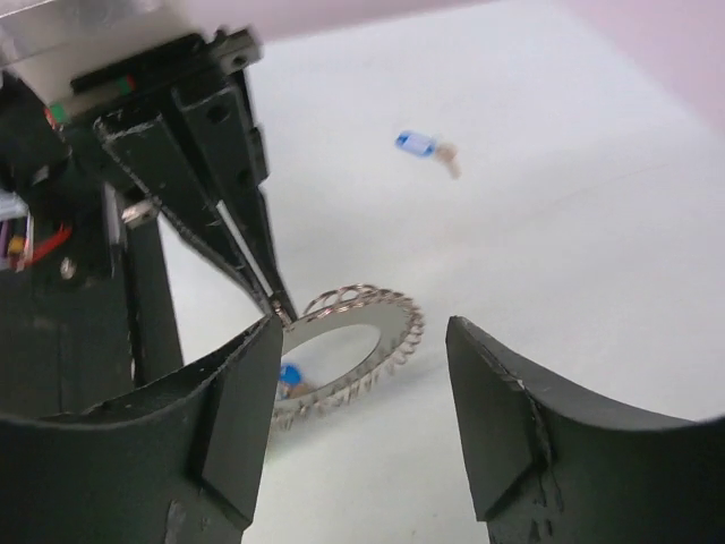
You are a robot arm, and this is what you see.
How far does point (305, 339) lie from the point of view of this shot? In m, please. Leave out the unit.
0.251

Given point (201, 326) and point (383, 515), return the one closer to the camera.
point (383, 515)

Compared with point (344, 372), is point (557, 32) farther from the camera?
yes

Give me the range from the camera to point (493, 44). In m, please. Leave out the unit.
0.676

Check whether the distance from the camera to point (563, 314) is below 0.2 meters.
no

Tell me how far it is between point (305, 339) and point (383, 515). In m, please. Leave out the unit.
0.170

